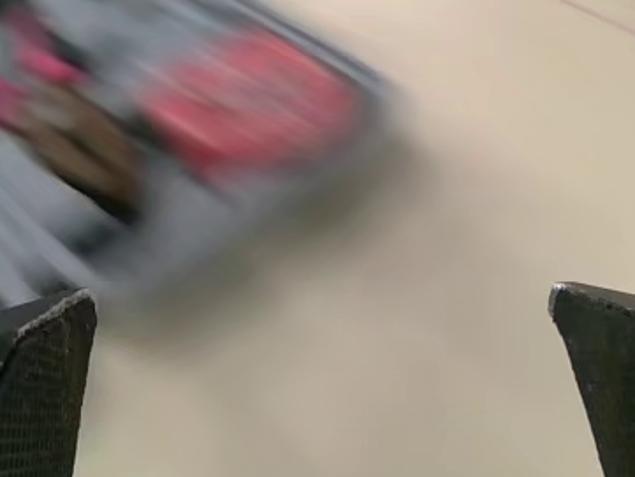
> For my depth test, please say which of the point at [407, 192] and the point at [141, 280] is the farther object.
the point at [407, 192]
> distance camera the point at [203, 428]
0.153 meters
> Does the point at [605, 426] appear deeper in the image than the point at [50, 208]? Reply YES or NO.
NO
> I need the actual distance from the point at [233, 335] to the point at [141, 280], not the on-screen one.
0.027 meters
